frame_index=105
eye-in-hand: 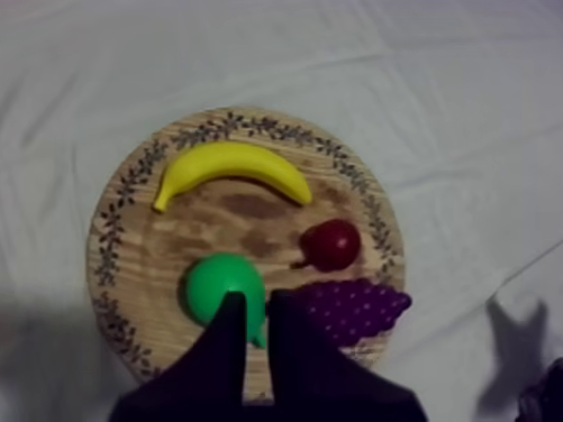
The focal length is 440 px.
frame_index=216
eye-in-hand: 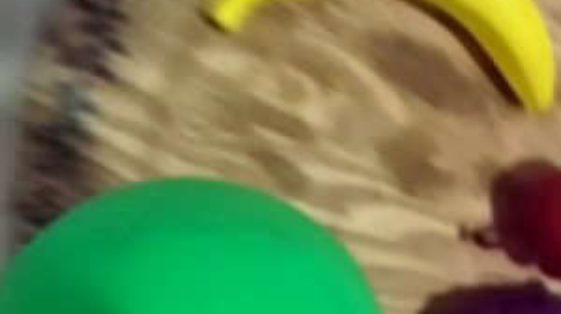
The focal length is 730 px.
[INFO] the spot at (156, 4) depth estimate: 285 millimeters
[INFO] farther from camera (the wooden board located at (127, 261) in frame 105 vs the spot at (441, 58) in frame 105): The spot at (441, 58) in frame 105
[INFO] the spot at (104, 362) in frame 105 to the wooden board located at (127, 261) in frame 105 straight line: 101 millimeters
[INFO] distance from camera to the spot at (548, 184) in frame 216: 308 millimeters
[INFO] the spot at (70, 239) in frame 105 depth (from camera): 389 millimeters
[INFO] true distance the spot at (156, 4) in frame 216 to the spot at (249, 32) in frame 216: 41 millimeters
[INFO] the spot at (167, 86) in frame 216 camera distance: 291 millimeters
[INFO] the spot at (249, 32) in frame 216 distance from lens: 302 millimeters
